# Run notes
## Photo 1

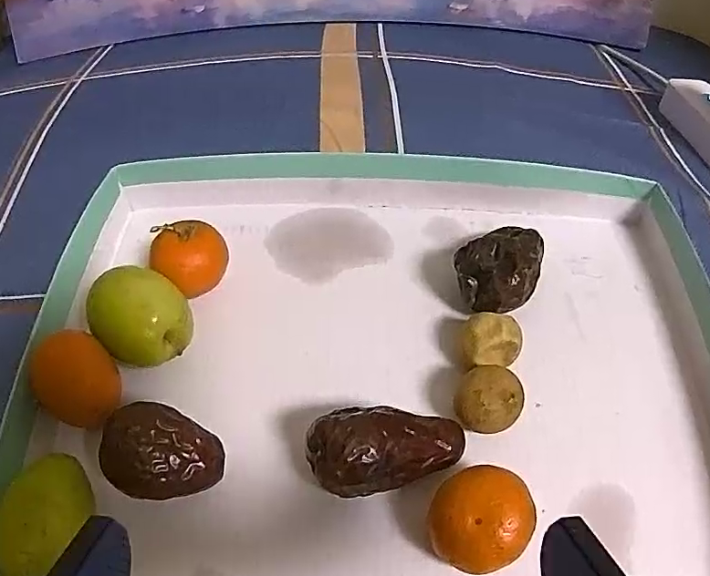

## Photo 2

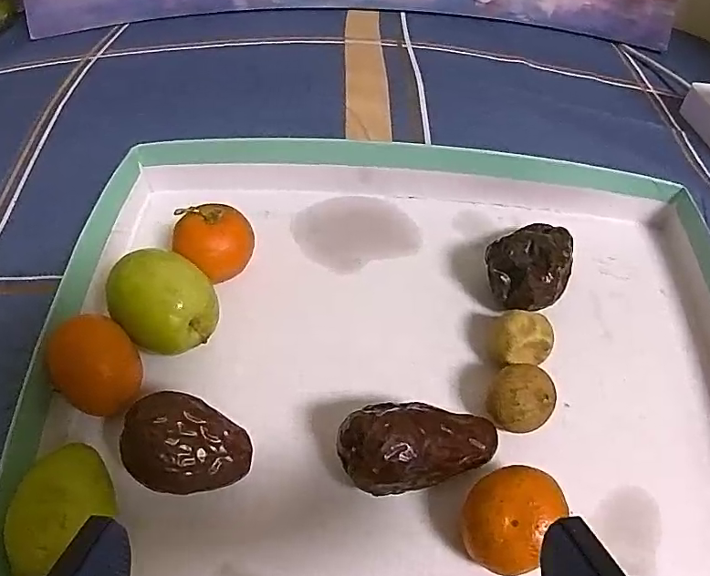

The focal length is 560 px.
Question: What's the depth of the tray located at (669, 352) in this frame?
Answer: 0.229m

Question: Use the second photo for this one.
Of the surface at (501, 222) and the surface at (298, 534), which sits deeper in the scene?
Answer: The surface at (501, 222)

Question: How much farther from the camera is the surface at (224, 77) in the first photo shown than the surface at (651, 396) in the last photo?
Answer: 0.159m

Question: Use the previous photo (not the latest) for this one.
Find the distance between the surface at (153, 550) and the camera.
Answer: 0.173m

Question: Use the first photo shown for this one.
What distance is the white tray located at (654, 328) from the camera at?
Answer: 0.241m

